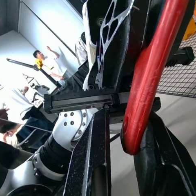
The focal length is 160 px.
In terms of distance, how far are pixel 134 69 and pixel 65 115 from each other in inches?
6.33

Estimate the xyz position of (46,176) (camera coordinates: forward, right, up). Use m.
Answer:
(0.232, -0.075, -0.114)

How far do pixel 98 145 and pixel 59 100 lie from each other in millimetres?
50

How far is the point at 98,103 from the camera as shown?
0.103 m

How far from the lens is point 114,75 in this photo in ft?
0.304

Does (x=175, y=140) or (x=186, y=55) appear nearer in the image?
(x=175, y=140)

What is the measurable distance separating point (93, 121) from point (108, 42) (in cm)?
3.9

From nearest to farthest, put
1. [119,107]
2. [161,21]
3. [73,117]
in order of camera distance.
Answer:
[161,21]
[119,107]
[73,117]

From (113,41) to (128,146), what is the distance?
4.7cm

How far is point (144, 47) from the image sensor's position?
0.062 m

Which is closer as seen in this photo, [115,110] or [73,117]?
[115,110]

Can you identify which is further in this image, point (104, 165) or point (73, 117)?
point (73, 117)

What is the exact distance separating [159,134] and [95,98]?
0.048m

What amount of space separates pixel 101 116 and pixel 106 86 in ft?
0.090

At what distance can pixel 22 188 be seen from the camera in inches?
8.90

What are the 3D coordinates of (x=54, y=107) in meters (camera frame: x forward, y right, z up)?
(0.102, -0.027, -0.006)

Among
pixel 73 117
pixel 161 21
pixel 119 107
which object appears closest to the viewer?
pixel 161 21

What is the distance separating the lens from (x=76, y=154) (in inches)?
2.56

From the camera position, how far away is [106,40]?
84mm

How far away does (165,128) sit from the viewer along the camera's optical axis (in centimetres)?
6.8

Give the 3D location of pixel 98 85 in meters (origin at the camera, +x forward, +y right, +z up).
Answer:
(0.124, 0.001, 0.010)

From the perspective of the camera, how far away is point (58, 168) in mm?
228

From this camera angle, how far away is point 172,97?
1.005ft
